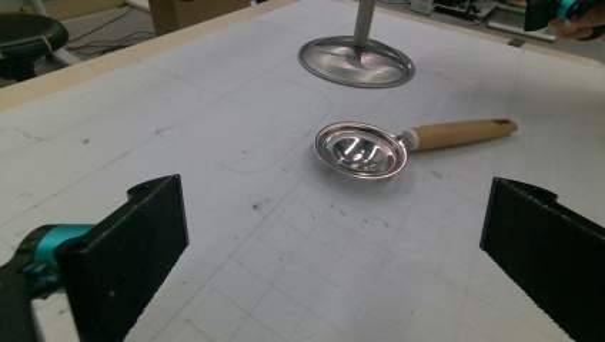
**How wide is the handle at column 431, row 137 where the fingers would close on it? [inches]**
~0.8 inches

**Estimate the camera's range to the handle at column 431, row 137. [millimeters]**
~257 millimeters

